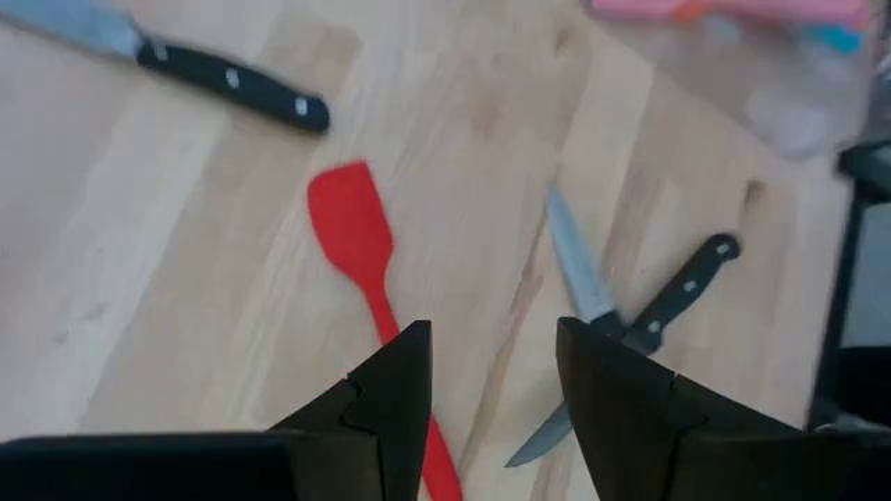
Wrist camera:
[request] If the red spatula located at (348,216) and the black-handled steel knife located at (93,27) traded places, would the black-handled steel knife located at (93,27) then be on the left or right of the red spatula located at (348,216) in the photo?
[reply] right
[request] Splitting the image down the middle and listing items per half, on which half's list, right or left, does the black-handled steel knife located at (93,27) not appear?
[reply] right
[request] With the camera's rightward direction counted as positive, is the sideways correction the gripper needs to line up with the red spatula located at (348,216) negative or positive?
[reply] negative
